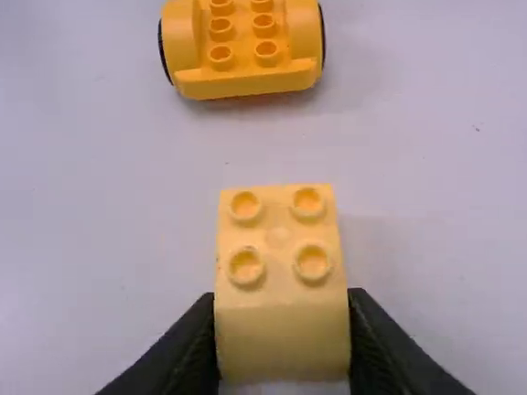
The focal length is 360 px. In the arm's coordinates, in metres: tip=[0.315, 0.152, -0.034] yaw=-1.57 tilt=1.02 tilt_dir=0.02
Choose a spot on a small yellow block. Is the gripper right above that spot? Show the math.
Small yellow block: pixel (283, 336)
Spot straight below the gripper: (285, 311)
Error right in the image ≈ 0.000 m
Error up in the image ≈ -0.008 m
Image right, in the arm's axes = (cos(yaw), sin(yaw)) = (cos(-1.57), sin(-1.57)) = (0.001, -1.000)
Image up, in the arm's axes = (-sin(yaw), cos(yaw)) = (1.000, 0.001)
Move = error right · image right + error up · image up = 0.000 · (0.001, -1.000) + (-0.008) · (1.000, 0.001) = (-0.008, 0.000) m
Goal = tip + move = (0.315, 0.152) + (-0.008, 0.000) = (0.307, 0.152) m
Length of the move = √((-0.008)² + 0.000²) = 0.008 m
Lined up (within 0.02 m)? 0.008 < 0.02, so yes
